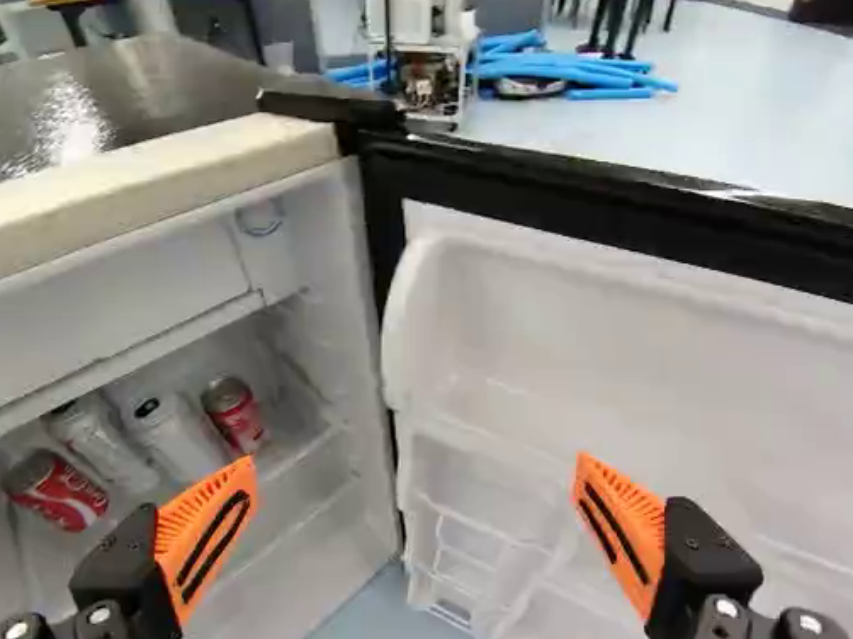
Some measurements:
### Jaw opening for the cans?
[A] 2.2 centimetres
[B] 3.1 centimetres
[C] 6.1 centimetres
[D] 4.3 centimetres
C

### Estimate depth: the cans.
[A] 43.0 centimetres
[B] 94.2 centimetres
A

